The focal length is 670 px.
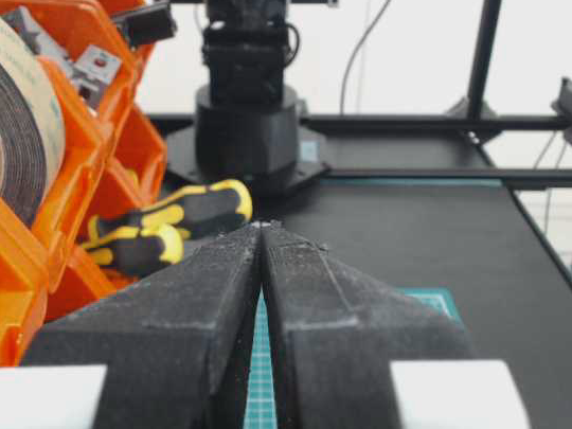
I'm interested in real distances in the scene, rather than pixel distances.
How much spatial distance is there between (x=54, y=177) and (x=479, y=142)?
2.554 ft

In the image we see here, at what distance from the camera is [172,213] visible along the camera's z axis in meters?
0.400

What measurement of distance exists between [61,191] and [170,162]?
55.3cm

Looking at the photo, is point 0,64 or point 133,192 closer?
point 0,64

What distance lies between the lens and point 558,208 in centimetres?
236.1

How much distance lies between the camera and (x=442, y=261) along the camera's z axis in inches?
5.02

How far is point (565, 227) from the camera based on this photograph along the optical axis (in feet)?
7.368

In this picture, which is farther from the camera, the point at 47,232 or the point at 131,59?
the point at 131,59

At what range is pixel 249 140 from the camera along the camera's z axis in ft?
2.504

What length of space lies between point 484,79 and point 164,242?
2.246 ft

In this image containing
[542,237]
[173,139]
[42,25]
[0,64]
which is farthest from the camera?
[173,139]

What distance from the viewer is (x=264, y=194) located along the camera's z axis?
2.518 feet

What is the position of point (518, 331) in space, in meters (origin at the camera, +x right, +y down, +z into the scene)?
(0.033, 0.016, 0.096)

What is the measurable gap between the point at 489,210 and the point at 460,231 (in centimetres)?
6.6

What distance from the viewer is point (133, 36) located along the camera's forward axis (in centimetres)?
41.9

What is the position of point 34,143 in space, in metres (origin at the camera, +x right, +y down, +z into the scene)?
(-0.093, -0.026, 0.246)

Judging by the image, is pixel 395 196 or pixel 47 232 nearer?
pixel 47 232

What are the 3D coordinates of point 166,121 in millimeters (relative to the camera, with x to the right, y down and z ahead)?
(-171, -134, 963)

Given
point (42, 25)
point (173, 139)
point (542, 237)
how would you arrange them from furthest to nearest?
point (173, 139)
point (542, 237)
point (42, 25)

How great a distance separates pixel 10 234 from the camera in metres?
0.219

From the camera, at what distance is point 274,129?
76.6 centimetres

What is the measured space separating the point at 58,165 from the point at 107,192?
0.135 m

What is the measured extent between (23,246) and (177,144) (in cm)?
64.5
